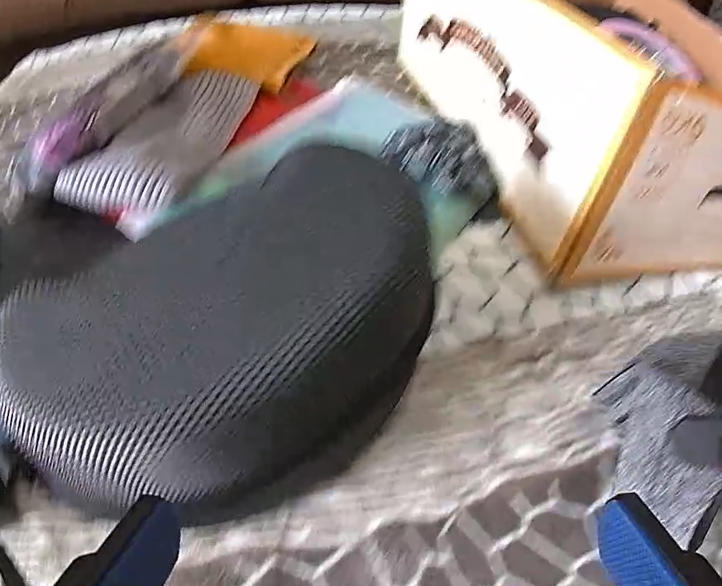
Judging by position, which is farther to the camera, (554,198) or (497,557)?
(554,198)

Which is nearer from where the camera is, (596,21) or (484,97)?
(484,97)

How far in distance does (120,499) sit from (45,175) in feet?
0.81

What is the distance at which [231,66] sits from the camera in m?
0.41

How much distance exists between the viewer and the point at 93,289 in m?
0.16

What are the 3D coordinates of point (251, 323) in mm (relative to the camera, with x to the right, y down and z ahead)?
(-34, 9, 153)

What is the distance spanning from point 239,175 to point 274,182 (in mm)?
155

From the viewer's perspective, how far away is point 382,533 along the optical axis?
214mm

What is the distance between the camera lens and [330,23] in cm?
58.4

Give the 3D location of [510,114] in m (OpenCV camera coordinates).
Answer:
(0.101, -0.126, 0.328)

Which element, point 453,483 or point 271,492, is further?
point 453,483

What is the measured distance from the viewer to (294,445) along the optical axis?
171 mm

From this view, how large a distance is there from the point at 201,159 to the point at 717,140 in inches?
12.84

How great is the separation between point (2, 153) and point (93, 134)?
0.607ft

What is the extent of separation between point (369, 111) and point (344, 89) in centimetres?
4.2

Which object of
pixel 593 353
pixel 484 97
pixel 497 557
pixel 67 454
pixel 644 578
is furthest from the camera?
pixel 484 97

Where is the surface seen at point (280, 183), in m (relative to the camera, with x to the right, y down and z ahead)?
(-0.031, -0.043, 0.194)

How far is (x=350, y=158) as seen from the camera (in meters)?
0.21

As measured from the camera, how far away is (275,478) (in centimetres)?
18.0

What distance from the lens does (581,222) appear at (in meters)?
0.28

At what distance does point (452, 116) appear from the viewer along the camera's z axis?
1.359 ft

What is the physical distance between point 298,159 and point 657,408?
6.82 inches

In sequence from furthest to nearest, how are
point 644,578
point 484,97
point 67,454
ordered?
point 484,97 → point 67,454 → point 644,578
